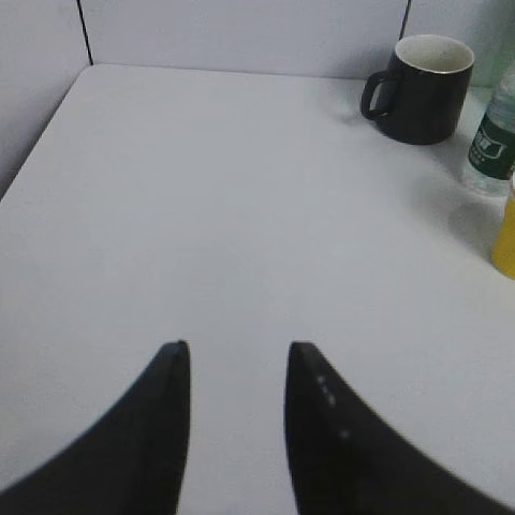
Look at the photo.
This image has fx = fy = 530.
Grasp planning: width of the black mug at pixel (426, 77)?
9.7 cm
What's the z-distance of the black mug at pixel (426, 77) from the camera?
52.9 cm
